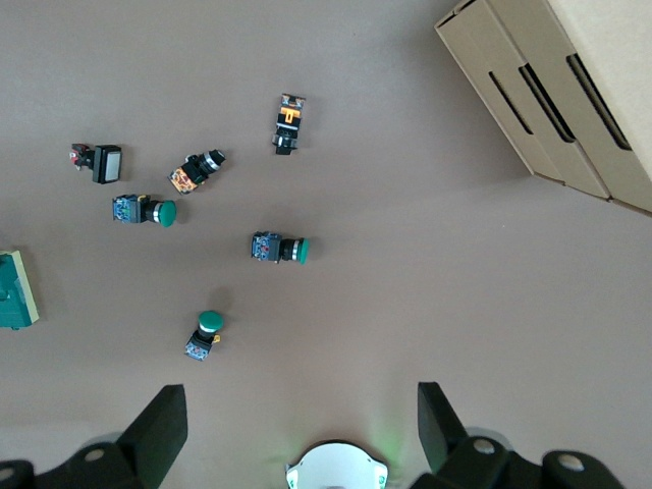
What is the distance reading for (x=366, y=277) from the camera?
1.992 ft

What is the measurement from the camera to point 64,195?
56.8 centimetres

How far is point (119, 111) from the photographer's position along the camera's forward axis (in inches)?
20.79

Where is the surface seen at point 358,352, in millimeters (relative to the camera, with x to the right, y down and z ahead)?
(49, 177, 654)

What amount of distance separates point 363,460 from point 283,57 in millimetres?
672

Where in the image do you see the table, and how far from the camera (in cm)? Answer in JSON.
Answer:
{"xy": [296, 429], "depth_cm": 71.0}

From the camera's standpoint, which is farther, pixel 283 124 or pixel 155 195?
pixel 155 195

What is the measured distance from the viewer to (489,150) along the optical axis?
0.54m

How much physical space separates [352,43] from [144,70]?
10.76 inches

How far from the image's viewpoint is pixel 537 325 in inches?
24.86

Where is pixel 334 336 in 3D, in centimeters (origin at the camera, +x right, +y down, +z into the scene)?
(1.0, 14.8, 64.4)

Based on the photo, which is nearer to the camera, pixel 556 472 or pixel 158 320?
pixel 556 472

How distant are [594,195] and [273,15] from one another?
42.5 centimetres

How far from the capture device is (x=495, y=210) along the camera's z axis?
0.57 m

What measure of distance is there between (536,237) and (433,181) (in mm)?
180

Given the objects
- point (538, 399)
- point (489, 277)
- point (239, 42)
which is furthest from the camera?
point (538, 399)

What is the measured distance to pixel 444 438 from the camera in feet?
0.37

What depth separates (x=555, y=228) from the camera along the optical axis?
57.6 cm
